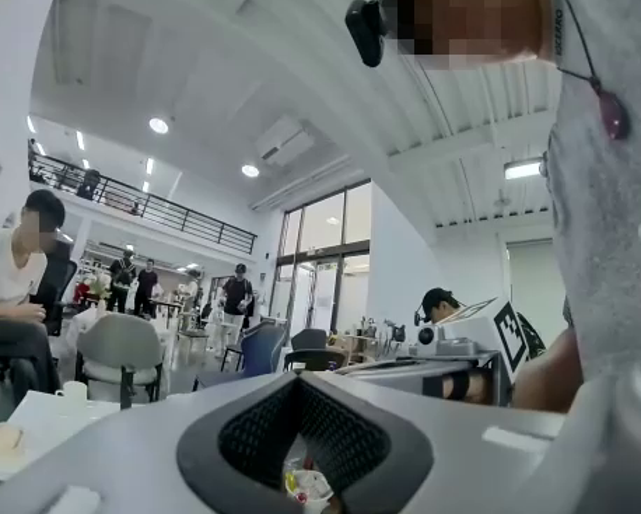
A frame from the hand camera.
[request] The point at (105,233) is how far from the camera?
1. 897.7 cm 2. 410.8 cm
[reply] 2
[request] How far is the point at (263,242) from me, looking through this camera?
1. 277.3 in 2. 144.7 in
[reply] 1
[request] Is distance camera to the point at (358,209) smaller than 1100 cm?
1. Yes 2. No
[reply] 1
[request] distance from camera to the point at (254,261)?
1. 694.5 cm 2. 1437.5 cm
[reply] 1
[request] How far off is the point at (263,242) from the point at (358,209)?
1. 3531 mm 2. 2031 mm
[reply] 1
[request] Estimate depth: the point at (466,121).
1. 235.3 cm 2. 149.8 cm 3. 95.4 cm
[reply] 2
